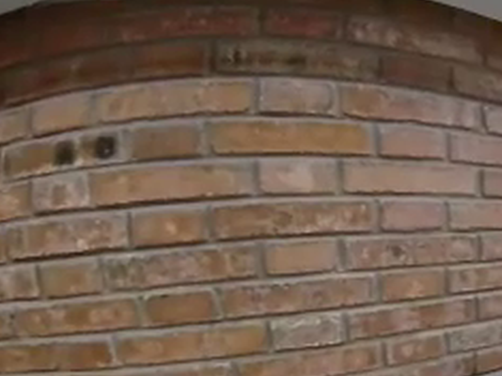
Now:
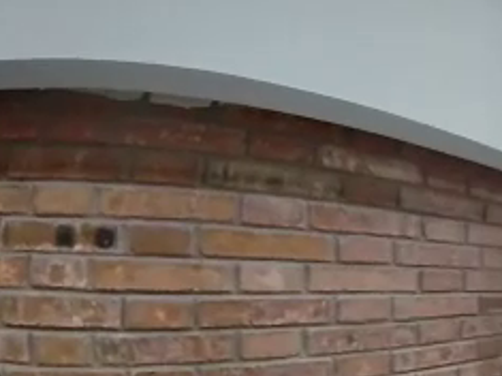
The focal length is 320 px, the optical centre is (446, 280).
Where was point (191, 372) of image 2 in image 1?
[209, 293]
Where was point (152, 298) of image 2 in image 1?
[160, 208]
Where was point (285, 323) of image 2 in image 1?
[317, 231]
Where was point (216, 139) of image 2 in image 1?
[226, 21]
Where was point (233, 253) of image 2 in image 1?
[251, 148]
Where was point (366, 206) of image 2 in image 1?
[412, 88]
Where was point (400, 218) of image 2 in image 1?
[455, 105]
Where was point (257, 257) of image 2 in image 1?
[279, 152]
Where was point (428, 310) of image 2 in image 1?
[491, 220]
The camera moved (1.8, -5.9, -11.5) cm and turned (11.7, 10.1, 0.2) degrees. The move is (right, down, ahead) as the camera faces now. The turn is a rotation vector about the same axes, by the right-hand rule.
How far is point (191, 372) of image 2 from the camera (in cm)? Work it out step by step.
Match in image 1: (209, 293)
Lens distortion: too large to triangulate
Depth: about 43.5 cm
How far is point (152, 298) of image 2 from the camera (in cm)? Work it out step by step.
Match in image 1: (160, 208)
Lens distortion: too large to triangulate
Depth: about 40.0 cm
